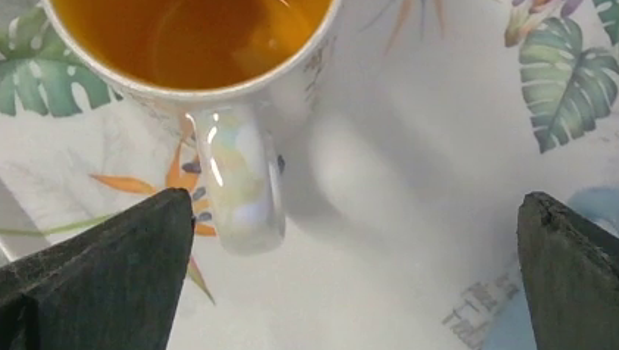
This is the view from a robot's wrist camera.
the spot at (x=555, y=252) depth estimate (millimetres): 115
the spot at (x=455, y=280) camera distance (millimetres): 295
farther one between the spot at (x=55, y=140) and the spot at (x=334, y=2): spot at (x=55, y=140)
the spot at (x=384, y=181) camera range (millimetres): 298
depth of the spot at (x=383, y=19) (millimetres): 304
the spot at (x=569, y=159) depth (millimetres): 302
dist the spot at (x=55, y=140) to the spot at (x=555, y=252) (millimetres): 241
